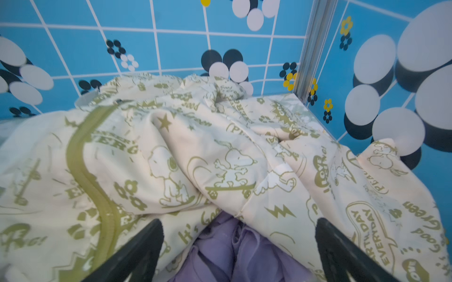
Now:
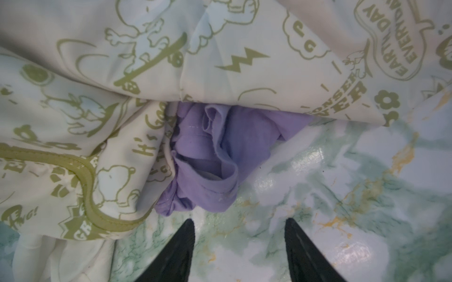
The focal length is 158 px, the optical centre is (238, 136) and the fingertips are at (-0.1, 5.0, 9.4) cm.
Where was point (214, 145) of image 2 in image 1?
[242, 263]
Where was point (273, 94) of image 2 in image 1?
[292, 243]
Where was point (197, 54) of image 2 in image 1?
[258, 196]
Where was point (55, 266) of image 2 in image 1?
out of view
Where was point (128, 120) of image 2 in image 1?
[190, 208]
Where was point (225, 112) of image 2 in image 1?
[259, 240]
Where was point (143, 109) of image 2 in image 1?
[204, 207]
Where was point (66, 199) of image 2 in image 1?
[77, 244]
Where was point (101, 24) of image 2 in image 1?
[216, 156]
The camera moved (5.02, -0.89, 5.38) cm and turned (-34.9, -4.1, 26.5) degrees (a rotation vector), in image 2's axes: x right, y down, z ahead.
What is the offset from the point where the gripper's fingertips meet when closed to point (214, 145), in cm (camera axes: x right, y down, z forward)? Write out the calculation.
Match in image 1: (242, 263)
Lens distortion: small
Corrected for the turn = (242, 263) rotated by (34.9, 4.1, -26.5) degrees = (277, 136)
Parallax in x = 277 - 214 = 63 px
Pixels from centre = 277 - 238 = 39 px
Depth = (focal length × move right - pixels from centre × move ahead) / parallax = (158 × 5.02 - 39 × 5.38) / 63 = (793.16 - 209.82) / 63 = 583.34 / 63 = 9.3 cm
Right of the camera = (x - centre x) × depth / focal length = (214 - 238) × 9.3 / 158 = -1.4 cm
Down from the camera = (y - centre y) × depth / focal length = (145 - 136) × 9.3 / 158 = 0.5 cm
From the fingertips = (right, down, depth) - fingertips = (-1.4, 0.5, 9.3) - (-0.1, 5.0, 9.4) = (-1.3, -4.5, -0.1) cm
Is that point where the fingertips would close? no
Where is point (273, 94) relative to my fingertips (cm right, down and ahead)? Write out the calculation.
Match in image 1: (292, 243)
Lens distortion: small
Corrected for the turn = (292, 243) rotated by (34.9, 4.1, -26.5) degrees = (314, 106)
Parallax in x = 314 - 273 = 41 px
Pixels from centre = 314 - 238 = 76 px
Depth = (focal length × move right - pixels from centre × move ahead) / parallax = (158 × 5.02 - 76 × 5.38) / 41 = (793.16 - 408.88) / 41 = 384.28 / 41 = 9.4 cm
Right of the camera = (x - centre x) × depth / focal length = (273 - 238) × 9.4 / 158 = 2.1 cm
Down from the camera = (y - centre y) × depth / focal length = (94 - 136) × 9.4 / 158 = -2.5 cm
From the fingertips = (right, down, depth) - fingertips = (2.1, -2.5, 9.4) - (-0.1, 5.0, 9.4) = (2.2, -7.5, 0.0) cm
Is that point where the fingertips would close? no
